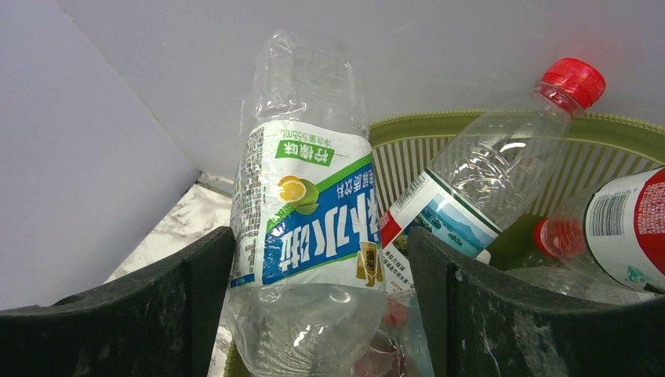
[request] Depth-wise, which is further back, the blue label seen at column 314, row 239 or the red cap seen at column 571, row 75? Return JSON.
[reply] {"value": "red cap"}
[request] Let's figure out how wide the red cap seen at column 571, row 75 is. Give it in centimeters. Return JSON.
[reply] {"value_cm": 1.7}
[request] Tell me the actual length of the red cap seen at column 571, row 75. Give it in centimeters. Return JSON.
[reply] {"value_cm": 2.9}
